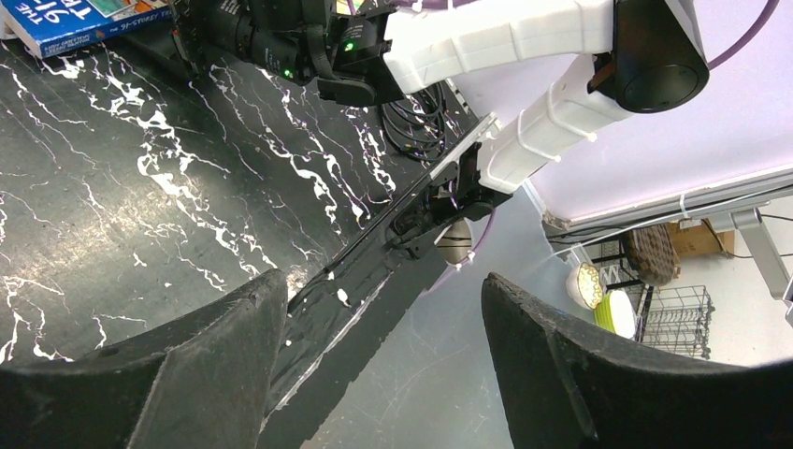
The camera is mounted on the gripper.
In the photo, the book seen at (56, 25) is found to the left of the gripper.
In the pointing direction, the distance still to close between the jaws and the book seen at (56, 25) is 0.282 m.
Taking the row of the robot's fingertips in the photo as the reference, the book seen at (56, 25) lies above it.
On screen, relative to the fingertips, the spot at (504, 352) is lower.
